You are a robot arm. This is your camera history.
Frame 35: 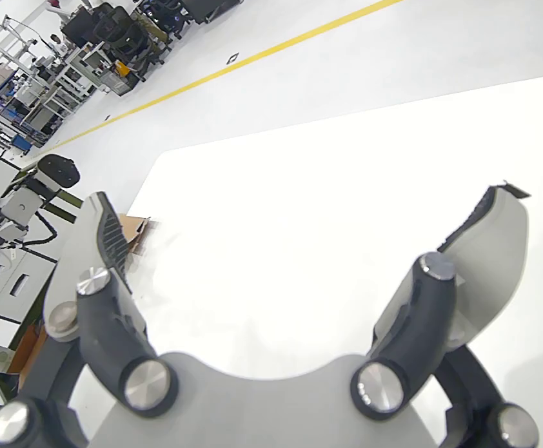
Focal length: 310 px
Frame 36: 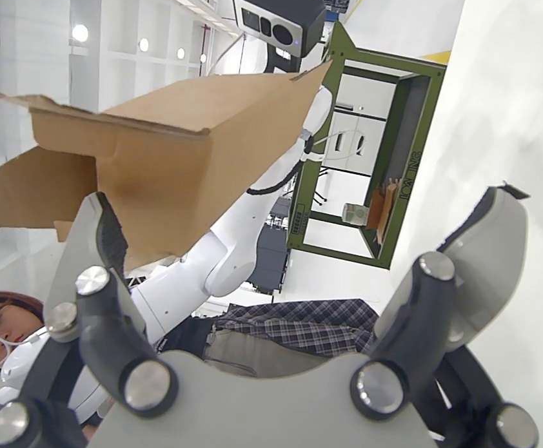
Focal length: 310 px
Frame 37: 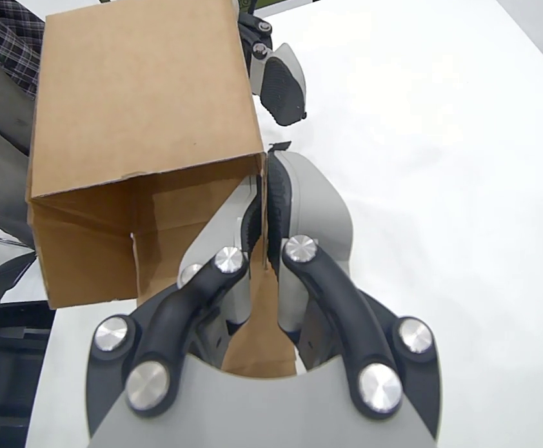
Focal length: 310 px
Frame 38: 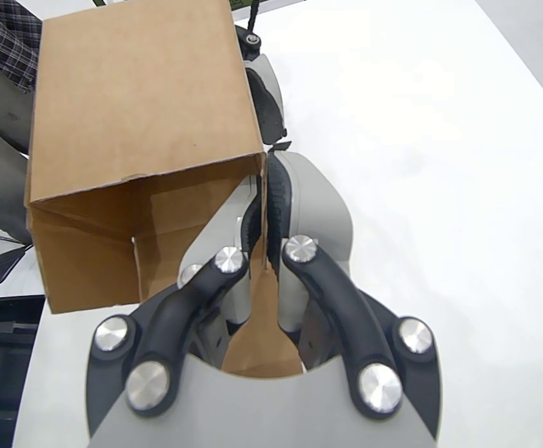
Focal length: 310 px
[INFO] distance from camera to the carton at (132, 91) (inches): 4.3
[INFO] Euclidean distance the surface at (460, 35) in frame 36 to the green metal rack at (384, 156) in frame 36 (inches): 29.9
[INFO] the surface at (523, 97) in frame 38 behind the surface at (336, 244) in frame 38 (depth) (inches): 8.0
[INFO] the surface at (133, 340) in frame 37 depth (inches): 2.9
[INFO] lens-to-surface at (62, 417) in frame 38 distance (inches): 13.0
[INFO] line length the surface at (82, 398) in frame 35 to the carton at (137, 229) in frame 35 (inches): 12.2
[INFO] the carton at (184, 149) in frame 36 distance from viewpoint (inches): 5.3
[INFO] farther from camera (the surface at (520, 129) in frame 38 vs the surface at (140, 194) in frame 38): surface at (520, 129) in frame 38
